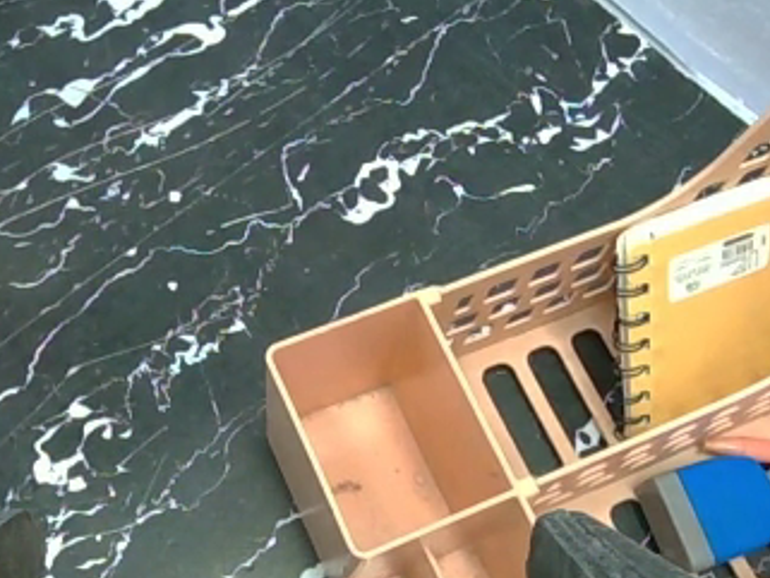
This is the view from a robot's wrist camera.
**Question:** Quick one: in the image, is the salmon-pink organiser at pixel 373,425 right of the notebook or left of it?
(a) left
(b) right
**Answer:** (a) left

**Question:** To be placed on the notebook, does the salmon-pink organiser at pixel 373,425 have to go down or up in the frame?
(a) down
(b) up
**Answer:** (b) up

